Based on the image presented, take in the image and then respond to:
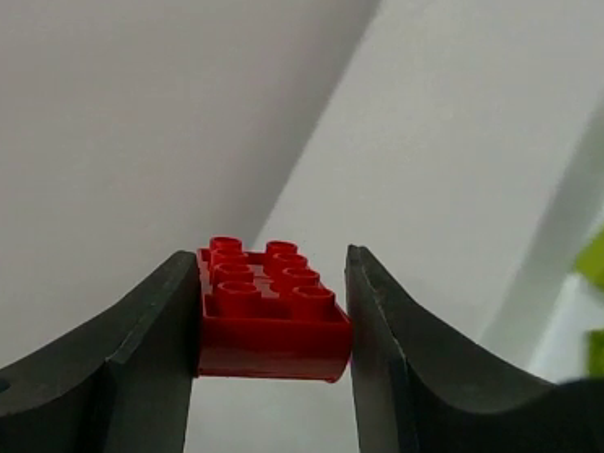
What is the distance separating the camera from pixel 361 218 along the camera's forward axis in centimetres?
58.6

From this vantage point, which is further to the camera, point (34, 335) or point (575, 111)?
point (34, 335)

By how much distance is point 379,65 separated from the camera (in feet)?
2.25

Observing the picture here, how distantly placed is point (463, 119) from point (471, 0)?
145 millimetres

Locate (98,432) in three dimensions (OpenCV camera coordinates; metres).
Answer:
(-0.022, 0.022, 0.071)

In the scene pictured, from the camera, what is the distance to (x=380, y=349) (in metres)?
0.09

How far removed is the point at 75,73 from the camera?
694 millimetres

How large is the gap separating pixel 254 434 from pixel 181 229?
29.1cm

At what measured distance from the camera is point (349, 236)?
1.932ft

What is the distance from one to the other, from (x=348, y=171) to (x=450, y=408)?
0.59m

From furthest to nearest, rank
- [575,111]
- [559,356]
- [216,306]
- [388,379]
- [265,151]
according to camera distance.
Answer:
[265,151]
[575,111]
[559,356]
[216,306]
[388,379]

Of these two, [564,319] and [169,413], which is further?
[564,319]

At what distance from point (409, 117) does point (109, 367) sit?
0.54m

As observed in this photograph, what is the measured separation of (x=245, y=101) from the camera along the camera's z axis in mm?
782

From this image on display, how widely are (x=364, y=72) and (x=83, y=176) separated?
33.7 centimetres

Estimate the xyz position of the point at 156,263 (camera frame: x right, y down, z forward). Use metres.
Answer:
(-0.175, 0.044, 0.775)

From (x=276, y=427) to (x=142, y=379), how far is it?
0.49 m

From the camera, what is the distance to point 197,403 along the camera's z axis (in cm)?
68.9

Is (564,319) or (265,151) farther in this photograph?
(265,151)

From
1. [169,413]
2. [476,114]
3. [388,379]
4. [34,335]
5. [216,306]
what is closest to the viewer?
[388,379]

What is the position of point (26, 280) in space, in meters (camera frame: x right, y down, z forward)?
(-0.307, 0.059, 0.717)

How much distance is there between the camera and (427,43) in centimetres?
62.2

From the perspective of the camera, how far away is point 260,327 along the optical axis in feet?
0.41
